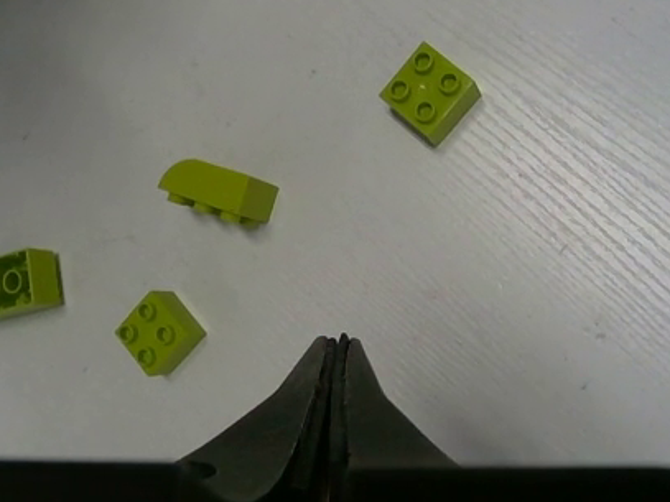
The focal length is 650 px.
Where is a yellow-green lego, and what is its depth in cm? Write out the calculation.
Position in the image: (428, 94)
Opposite edges: (401, 69), (460, 119)
Apparent size = √((460 − 401)² + (119 − 69)²) = 77 px
Physical size ≈ 3.5 cm
Depth = focal length × physical size / apparent size = 650 × 3.5 / 77 = 29.5 cm
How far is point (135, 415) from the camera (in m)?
0.351
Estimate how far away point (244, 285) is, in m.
0.333
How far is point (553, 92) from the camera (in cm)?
28.7
